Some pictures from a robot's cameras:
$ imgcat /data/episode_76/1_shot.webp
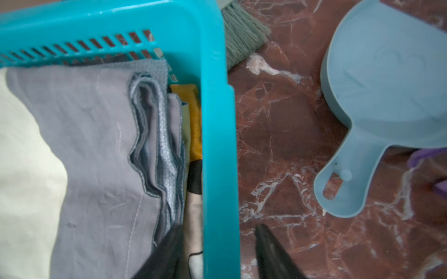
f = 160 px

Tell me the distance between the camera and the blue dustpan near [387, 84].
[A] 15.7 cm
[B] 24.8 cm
A
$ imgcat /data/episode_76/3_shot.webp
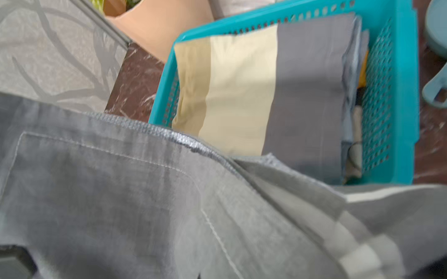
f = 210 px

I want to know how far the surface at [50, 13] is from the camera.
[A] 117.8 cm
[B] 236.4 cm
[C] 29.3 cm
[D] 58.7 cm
D
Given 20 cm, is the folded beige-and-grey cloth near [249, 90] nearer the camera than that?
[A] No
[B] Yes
A
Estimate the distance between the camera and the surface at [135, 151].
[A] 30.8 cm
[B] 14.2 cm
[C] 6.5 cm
B
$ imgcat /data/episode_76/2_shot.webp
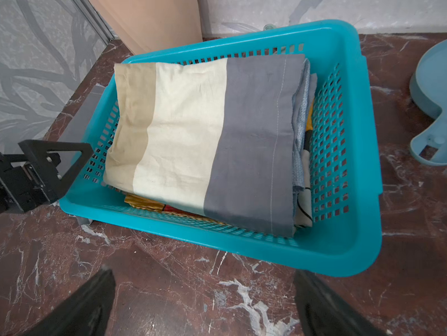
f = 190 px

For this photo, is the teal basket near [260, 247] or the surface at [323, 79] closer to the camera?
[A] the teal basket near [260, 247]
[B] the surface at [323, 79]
A
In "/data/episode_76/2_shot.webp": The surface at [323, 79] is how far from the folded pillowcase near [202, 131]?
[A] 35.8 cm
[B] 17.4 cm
B
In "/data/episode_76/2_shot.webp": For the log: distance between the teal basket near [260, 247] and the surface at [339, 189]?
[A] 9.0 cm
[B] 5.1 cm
A
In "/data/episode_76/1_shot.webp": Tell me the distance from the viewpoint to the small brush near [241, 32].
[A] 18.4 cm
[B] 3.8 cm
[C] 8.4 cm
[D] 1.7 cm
A
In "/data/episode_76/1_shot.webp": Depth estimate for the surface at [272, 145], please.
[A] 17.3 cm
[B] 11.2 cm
A
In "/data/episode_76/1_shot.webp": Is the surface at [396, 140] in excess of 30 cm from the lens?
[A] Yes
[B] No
B
